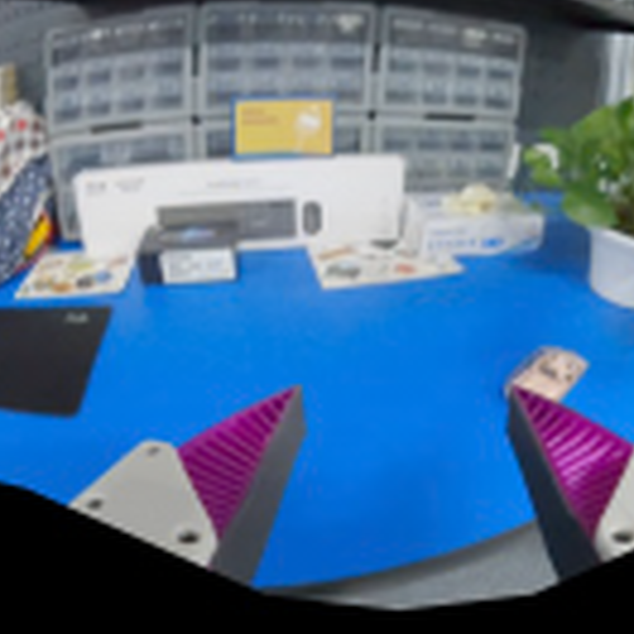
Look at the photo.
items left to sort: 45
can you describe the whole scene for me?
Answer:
a gripper with purple ridged fingers is reaching over a bright blue table. at the back there's a long white box with a keyboard and mouse pictured on it, some smaller boxes and cards, and clear drawer units behind them. a leafy green plant in a white pot sits on the right.
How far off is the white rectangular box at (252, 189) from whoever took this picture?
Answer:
0.609 m.
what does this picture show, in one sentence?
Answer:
it shows an open two-fingered gripper over a blue tabletop with boxes, cards and a potted plant around the edges.
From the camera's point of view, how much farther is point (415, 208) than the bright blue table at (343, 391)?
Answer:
0.229 m.
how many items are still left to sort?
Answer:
45 items
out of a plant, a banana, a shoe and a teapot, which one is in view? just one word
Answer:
plant
